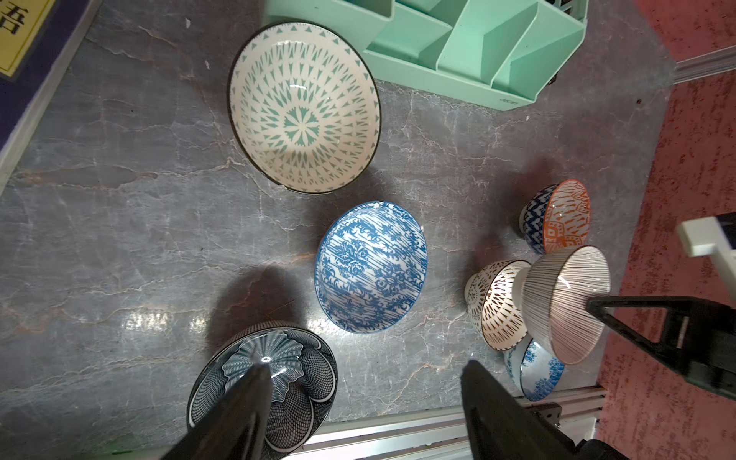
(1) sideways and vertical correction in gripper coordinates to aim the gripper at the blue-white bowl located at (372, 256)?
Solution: Aligning the claw with the blue-white bowl located at (372, 256) in the end effector's frame takes 0.8 cm to the right and 6.9 cm down.
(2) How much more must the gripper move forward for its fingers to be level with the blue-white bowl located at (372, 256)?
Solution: Along the gripper's pointing direction, the blue-white bowl located at (372, 256) lies ahead of the fingertips by 18.3 cm.
